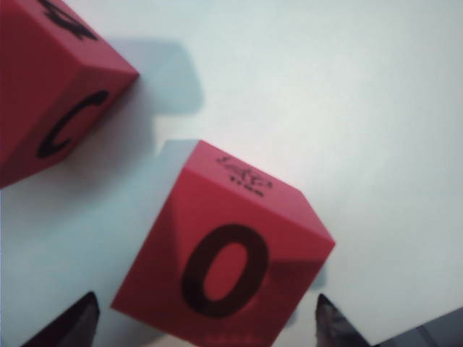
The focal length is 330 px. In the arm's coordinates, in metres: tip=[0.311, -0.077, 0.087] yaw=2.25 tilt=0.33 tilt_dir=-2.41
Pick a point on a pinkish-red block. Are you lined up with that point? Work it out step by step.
Pinkish-red block: pixel (225, 253)
Going straight down, the gripper lands at: (207, 296)
Error right in the image ≈ 0.005 m
Error up in the image ≈ 0.014 m
Image right, in the arm's axes = (cos(yaw), sin(yaw)) = (cos(2.25), sin(2.25)) = (-0.628, 0.778)
Image up, in the arm's axes = (-sin(yaw), cos(yaw)) = (-0.778, -0.628)
Move = error right × image right + error up × image up = 0.005 × (-0.628, 0.778) + 0.014 × (-0.778, -0.628) = (-0.014, -0.005) m
Goal = tip + move = (0.311, -0.077) + (-0.014, -0.005) = (0.297, -0.082) m
Length of the move = √((-0.014)² + (-0.005)²) = 0.015 m
Lined up (within 0.02 m)? 0.015 < 0.02, so yes
